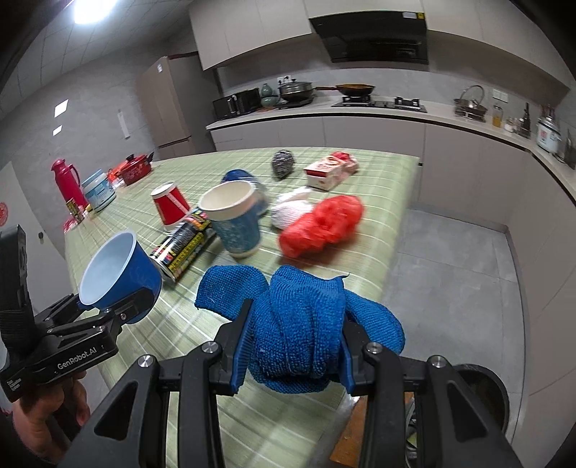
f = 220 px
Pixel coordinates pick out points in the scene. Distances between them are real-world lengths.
The distance of pixel x=196, y=280 from pixel x=247, y=161 is about 42.0 centimetres.
The nearer to the camera, of pixel x=444, y=221 and pixel x=196, y=280, is pixel x=196, y=280.
Between pixel x=356, y=68 and pixel x=234, y=111, the nearer to the camera turns out to be pixel x=356, y=68.
Ranking pixel x=247, y=161 and pixel x=296, y=358 by depth, the farther comes out as pixel x=247, y=161.
The 3D distance between pixel x=356, y=68 and pixel x=234, y=111 comes to 128.0 centimetres.
Seen from the camera, pixel x=383, y=277 lies at a depth of 23.3 centimetres.
